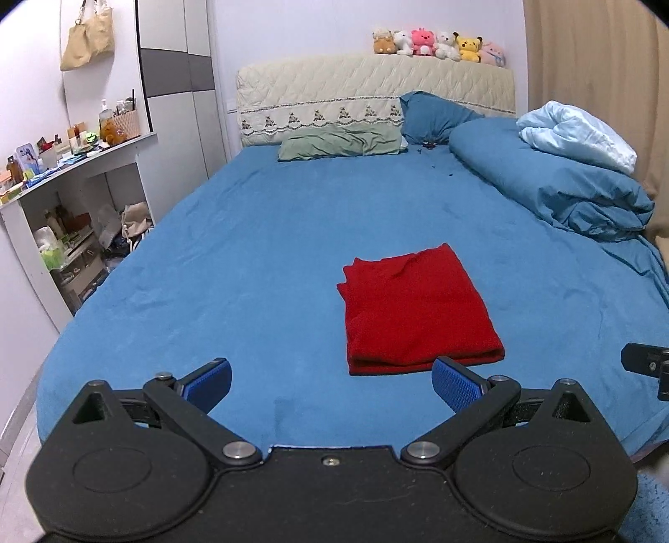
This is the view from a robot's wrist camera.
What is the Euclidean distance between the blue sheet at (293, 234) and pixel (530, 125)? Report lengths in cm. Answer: Just about 93.7 cm.
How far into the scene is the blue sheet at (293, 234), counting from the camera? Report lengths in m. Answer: Roughly 0.747 m from the viewpoint.
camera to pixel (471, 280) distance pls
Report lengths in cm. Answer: About 54.6 cm.
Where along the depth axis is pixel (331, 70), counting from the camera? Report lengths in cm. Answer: About 151.2 cm from the camera.
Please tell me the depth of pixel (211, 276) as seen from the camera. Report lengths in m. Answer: I'd estimate 0.622 m.
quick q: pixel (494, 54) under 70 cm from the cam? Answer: no
